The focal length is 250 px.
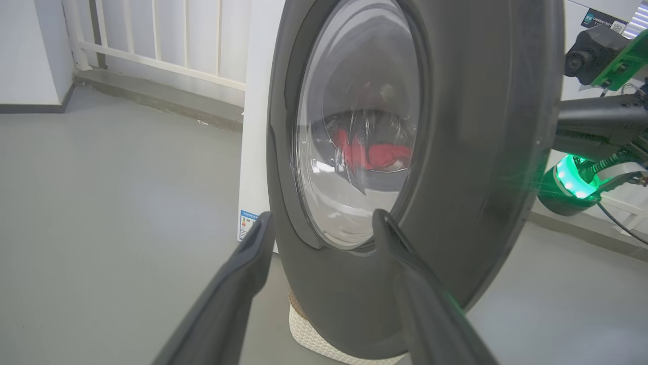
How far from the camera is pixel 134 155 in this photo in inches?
33.52

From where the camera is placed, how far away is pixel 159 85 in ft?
4.281

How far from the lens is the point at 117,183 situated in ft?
2.373

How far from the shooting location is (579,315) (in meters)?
0.878

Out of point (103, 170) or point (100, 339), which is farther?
point (103, 170)

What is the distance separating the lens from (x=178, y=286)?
1.768 feet

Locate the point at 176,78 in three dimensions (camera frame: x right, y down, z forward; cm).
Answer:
(-80.3, -63.0, 129.9)

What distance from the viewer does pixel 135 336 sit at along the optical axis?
1.442 feet

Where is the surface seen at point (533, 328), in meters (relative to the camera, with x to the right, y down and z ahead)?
(0.671, 0.429, 0.761)

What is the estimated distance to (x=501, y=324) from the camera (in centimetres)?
73.6

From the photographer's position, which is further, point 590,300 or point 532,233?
point 532,233

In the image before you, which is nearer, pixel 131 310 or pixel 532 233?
pixel 131 310

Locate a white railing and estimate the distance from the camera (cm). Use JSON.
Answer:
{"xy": [157, 54], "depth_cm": 118.6}

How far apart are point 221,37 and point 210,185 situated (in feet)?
2.529

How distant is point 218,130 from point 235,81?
0.265m

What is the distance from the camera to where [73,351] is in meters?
0.391

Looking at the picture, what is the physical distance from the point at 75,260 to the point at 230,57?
1.053 meters

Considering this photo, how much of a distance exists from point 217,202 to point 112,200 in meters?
0.277
